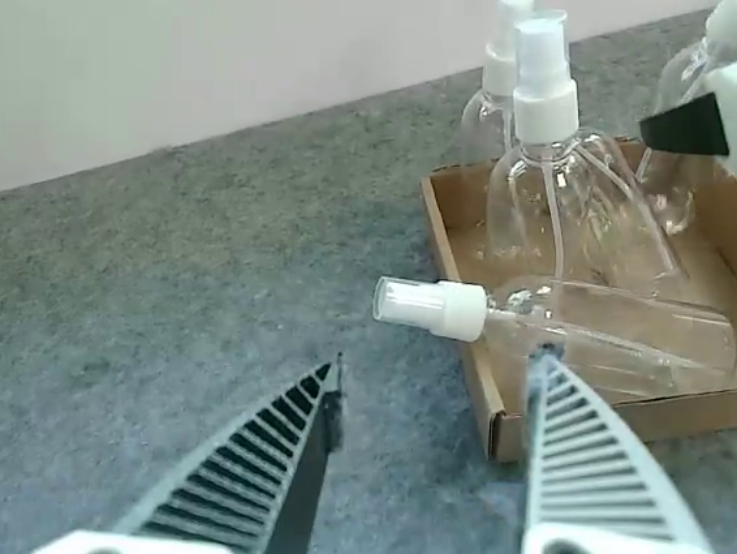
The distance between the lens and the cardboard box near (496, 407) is 220 mm.
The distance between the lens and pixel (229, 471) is 97 mm.
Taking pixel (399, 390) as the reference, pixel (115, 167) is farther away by 158 mm.
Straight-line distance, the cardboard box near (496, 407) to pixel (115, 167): 344 mm.
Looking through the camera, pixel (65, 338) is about 323 mm away.
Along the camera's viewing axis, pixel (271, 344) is 304 mm out.
